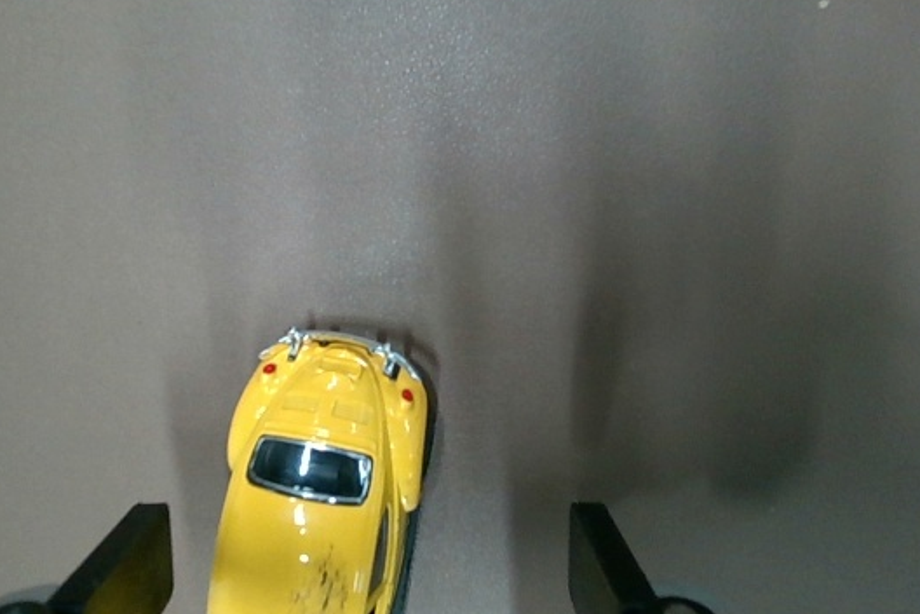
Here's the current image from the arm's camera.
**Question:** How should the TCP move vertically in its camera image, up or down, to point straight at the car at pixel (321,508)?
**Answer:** Up, as the camera sees it.

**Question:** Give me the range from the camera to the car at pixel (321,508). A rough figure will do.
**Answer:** The depth is 13 cm.

